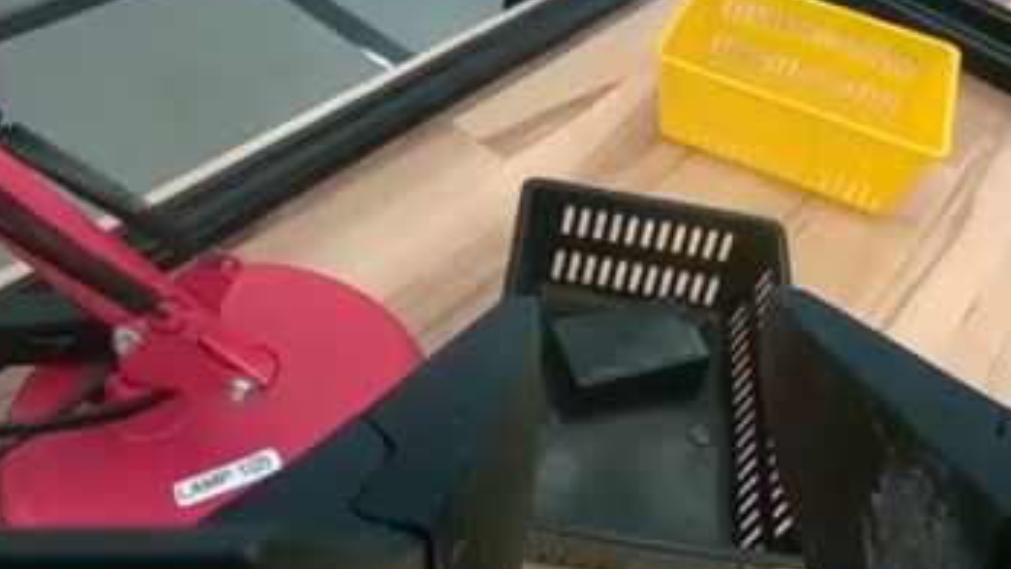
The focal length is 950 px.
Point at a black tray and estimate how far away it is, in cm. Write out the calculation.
Pixel: (640, 373)
Endpoints: (563, 357), (701, 337)
Apparent size = √((701 − 563)² + (357 − 337)²) = 139 px
Real size ≈ 6.0 cm
Distance from the camera = focal length × real size ÷ apparent size = 950 × 6.0 ÷ 139 = 41.0 cm
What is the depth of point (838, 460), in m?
0.084
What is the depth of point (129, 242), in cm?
27.7
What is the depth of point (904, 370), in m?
0.082
